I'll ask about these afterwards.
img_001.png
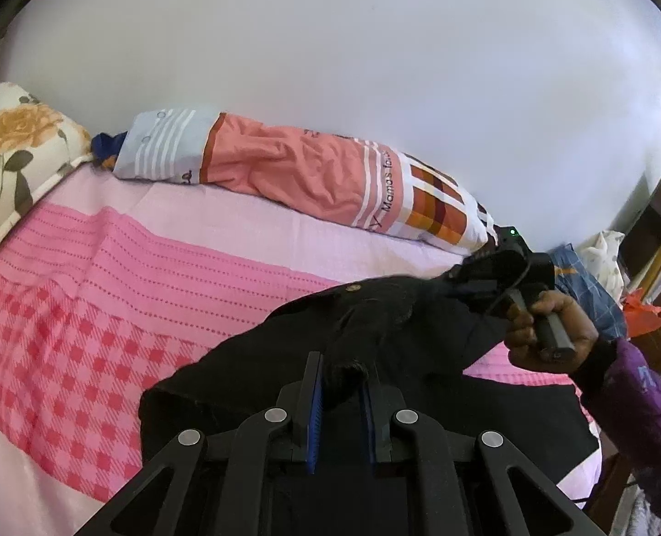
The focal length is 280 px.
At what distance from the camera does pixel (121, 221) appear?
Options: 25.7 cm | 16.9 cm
25.7 cm
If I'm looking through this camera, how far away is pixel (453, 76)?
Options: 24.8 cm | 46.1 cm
46.1 cm
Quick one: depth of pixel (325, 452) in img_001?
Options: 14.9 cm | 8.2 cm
14.9 cm
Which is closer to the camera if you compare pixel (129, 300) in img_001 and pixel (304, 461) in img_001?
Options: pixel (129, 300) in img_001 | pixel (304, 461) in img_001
pixel (304, 461) in img_001
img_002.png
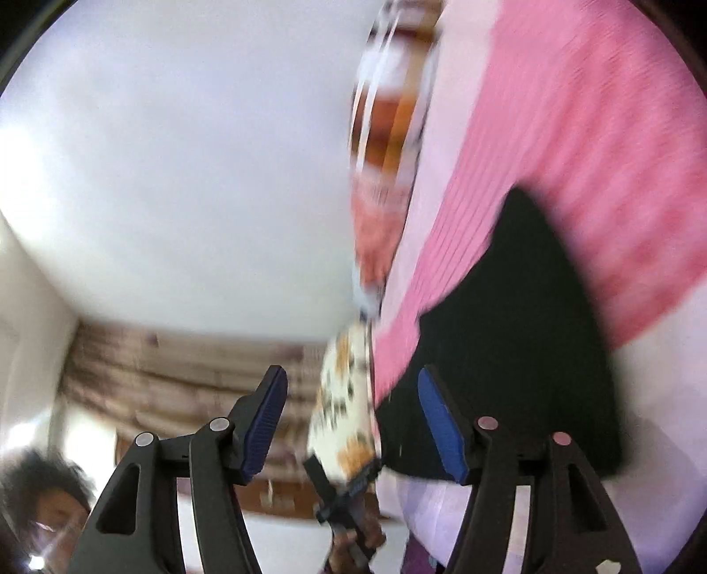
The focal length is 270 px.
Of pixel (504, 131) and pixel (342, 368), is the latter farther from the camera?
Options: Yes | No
Yes
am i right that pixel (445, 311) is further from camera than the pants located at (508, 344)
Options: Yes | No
Yes
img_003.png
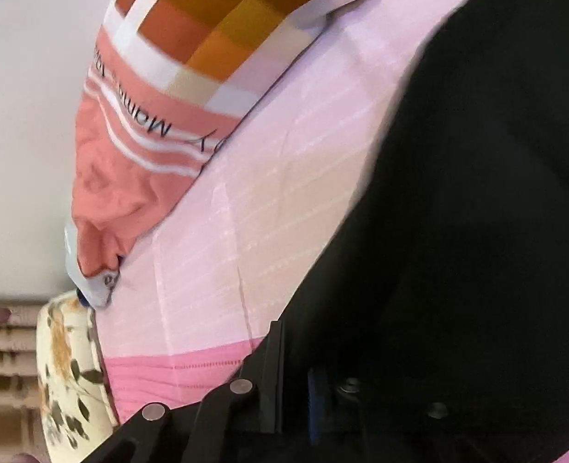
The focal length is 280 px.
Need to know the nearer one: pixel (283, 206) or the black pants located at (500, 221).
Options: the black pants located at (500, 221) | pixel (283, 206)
the black pants located at (500, 221)
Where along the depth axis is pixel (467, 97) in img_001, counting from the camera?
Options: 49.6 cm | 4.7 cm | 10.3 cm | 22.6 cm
49.6 cm
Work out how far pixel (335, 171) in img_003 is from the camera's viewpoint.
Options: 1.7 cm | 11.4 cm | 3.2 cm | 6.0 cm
11.4 cm
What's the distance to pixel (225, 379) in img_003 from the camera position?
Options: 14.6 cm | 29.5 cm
14.6 cm
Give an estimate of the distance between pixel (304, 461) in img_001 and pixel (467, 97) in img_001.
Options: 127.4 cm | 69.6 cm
69.6 cm
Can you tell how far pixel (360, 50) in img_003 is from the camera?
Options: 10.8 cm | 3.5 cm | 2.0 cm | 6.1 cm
10.8 cm
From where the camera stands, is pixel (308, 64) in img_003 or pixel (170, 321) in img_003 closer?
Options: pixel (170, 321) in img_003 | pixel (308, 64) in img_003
pixel (308, 64) in img_003
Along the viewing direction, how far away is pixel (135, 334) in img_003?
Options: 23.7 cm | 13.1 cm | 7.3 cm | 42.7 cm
23.7 cm
